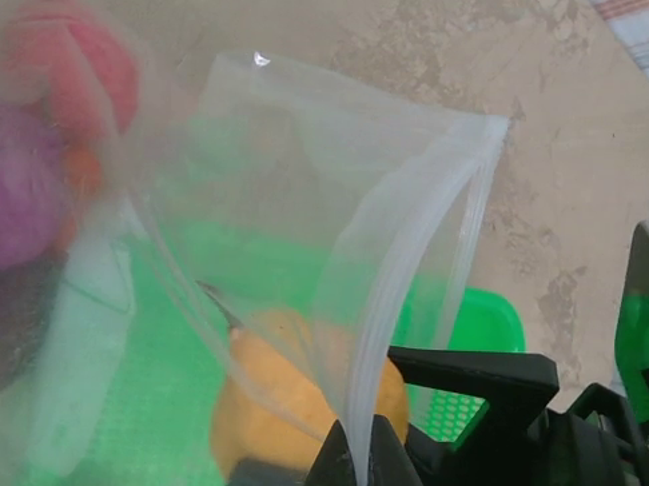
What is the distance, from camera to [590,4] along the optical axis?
0.658 meters

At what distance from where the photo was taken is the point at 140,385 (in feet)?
1.111

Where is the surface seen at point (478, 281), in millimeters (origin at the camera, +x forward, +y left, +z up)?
(557, -168, -41)

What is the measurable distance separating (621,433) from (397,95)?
378 mm

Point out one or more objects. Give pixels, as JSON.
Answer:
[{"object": "orange pear", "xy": [281, 405]}, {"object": "clear zip-top bag", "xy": [318, 184]}, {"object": "zipper strip", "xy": [394, 277]}]

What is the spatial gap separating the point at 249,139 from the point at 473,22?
288mm

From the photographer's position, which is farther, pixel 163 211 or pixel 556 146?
pixel 556 146

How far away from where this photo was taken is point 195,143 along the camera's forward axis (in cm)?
37.1

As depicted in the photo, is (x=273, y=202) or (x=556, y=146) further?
(x=556, y=146)

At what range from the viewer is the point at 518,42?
1.879 ft

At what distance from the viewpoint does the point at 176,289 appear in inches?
13.86

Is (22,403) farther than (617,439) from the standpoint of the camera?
Yes

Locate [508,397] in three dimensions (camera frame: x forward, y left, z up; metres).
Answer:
(0.155, -0.056, -0.047)

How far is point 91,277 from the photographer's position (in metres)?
0.321

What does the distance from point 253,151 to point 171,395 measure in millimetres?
183

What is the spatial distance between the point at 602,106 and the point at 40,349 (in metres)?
0.704

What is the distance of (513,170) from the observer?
22.86 inches

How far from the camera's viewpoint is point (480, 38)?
1.758ft
